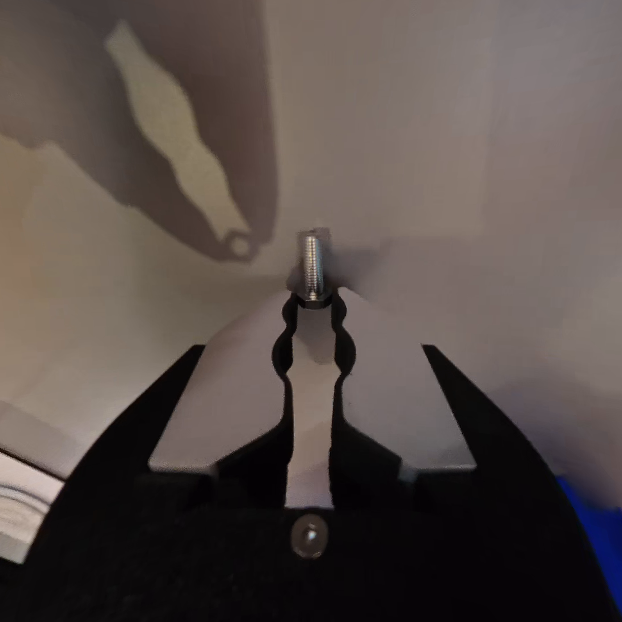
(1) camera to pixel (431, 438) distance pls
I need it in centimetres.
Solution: It's roughly 6.7 centimetres from the lens.
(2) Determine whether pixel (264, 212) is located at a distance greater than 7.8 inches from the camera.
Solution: no
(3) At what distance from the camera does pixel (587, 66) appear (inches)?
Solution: The depth is 3.7 inches.
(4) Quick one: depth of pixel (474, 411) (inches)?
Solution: About 2.9 inches.
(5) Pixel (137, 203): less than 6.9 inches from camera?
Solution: yes
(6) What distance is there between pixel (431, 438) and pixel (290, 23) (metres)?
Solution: I get 0.122 metres.
